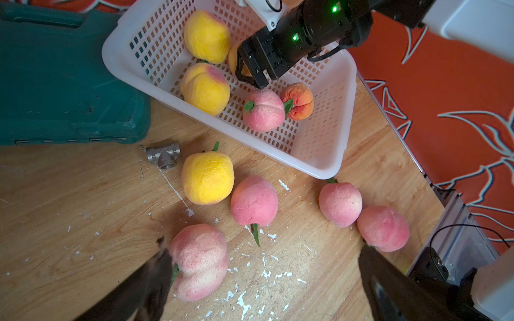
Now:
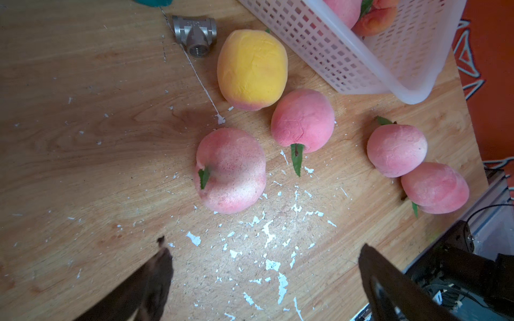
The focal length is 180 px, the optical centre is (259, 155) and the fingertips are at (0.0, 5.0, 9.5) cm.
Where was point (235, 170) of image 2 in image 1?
[196, 265]
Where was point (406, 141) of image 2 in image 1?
[341, 199]
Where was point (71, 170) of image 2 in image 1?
[68, 287]
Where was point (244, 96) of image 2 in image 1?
[201, 201]
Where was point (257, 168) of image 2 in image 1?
[215, 257]
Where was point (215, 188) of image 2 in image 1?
[182, 283]
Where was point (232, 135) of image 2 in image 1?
[193, 234]
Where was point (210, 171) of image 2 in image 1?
[178, 268]
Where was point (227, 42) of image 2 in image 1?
[185, 165]
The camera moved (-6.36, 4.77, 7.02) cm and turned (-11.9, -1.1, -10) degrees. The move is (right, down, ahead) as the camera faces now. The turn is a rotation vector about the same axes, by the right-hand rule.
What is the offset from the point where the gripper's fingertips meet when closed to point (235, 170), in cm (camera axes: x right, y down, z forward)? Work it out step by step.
Same point in image 1: (196, 265)
Lens distortion: small
With the camera's turn undone = (196, 265) rotated by (11.9, 1.1, 10) degrees = (192, 208)
Disparity in x = 192 - 235 = -43 px
Pixels from centre = 192 - 259 = -67 px
Depth = (focal length * move right - pixels from centre * move ahead) / disparity = (180 * (-6.36) - (-67) * 7.02) / (-43) = (-1144.8 - (-470.34)) / (-43) = -674.46 / (-43) = 15.7 cm
Right of the camera = (x - centre x) * depth / focal length = (235 - 259) * 15.7 / 180 = -2.1 cm
Down from the camera = (y - centre y) * depth / focal length = (170 - 155) * 15.7 / 180 = 1.3 cm
From the fingertips = (right, down, depth) - fingertips = (-2.1, 1.3, 15.7) - (0.0, 5.0, 9.5) = (-2.1, -3.7, 6.2) cm
Between the fingers? no
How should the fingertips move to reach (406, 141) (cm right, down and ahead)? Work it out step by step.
Same point in image 1: (341, 199)
Lens distortion: small
With the camera's turn undone = (341, 199) rotated by (11.9, 1.1, 10) degrees = (337, 175)
Disparity in x = 337 - 406 = -69 px
Pixels from centre = 337 - 259 = 78 px
Depth = (focal length * move right - pixels from centre * move ahead) / disparity = (180 * (-6.36) - 78 * 7.02) / (-69) = (-1144.8 - 547.56) / (-69) = -1692.36 / (-69) = 24.5 cm
Right of the camera ≈ 19.9 cm
Down from the camera ≈ -1.7 cm
From the fingertips = (right, down, depth) - fingertips = (19.9, -1.7, 24.5) - (0.0, 5.0, 9.5) = (19.9, -6.7, 15.0) cm
Between the fingers? no
